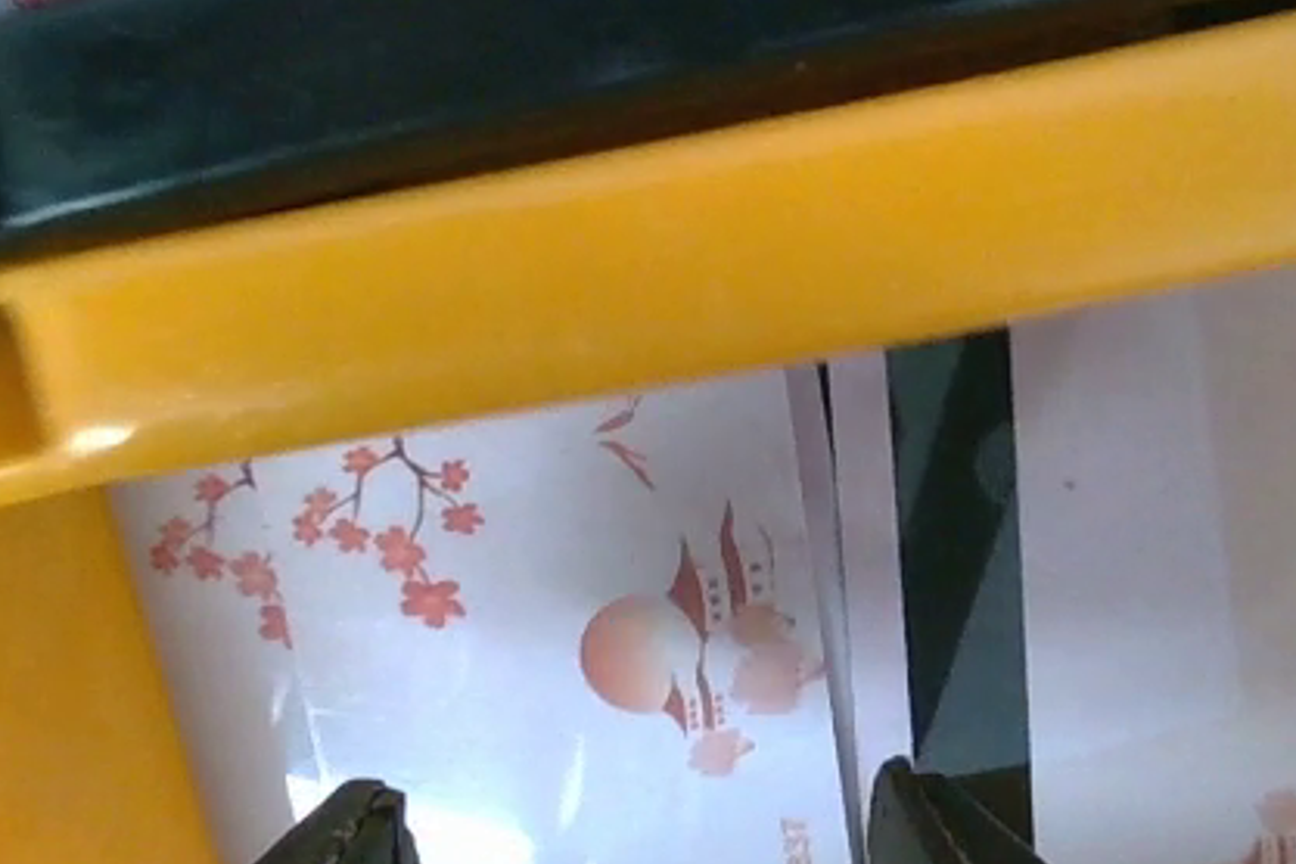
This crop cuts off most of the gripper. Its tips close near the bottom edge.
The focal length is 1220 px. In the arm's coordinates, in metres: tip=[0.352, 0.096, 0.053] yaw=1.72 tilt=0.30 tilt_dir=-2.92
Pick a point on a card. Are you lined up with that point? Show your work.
Card: pixel (554, 607)
Where the gripper would land: (650, 690)
Offset right in the image ≈ -0.010 m
Offset up in the image ≈ 0.010 m
Image right, in the arm's axes = (cos(yaw), sin(yaw)) = (cos(1.72), sin(1.72)) = (-0.149, 0.989)
Image up, in the arm's axes = (-sin(yaw), cos(yaw)) = (-0.989, -0.149)
Move = offset right * image right + offset up * image up = -0.010 * (-0.149, 0.989) + 0.010 * (-0.989, -0.149) = (-0.008, -0.011) m
Goal = tip + move = (0.352, 0.096) + (-0.008, -0.011) = (0.344, 0.085) m
Length of the move = sqrt((-0.008)^2 + (-0.011)^2) = 0.014 m
Lined up (within 0.02 m)? 0.014 < 0.02, so yes
